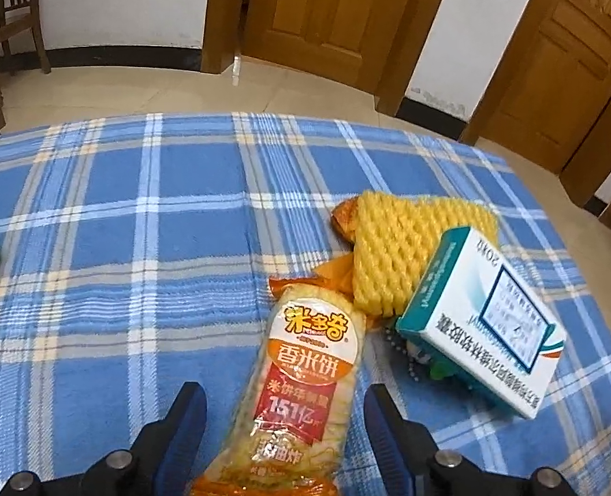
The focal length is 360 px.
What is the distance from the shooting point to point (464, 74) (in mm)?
1412

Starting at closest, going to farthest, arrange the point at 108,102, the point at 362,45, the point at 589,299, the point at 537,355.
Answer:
the point at 537,355, the point at 589,299, the point at 108,102, the point at 362,45

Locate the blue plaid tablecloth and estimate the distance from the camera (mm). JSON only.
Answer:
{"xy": [109, 218], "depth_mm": 176}

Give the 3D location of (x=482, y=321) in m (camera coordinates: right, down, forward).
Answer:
(0.070, 0.027, 0.126)

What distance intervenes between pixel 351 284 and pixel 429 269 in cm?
3.4

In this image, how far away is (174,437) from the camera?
8.0cm

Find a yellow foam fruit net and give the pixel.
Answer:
(403,253)

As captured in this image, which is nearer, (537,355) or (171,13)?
(537,355)

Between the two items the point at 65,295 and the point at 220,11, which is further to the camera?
the point at 220,11

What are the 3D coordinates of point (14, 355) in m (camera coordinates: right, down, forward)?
(-0.132, 0.043, 0.115)

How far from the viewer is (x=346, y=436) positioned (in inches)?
4.59

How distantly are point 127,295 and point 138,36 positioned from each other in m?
1.88

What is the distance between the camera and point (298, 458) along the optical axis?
0.341 ft

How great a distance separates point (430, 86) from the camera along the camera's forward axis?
59.04 inches

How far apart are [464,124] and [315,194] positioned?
1.70m

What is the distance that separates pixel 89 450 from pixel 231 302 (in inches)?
3.60

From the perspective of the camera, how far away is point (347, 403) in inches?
4.77

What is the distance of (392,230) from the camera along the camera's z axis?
0.15 meters

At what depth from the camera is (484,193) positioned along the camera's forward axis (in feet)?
0.93
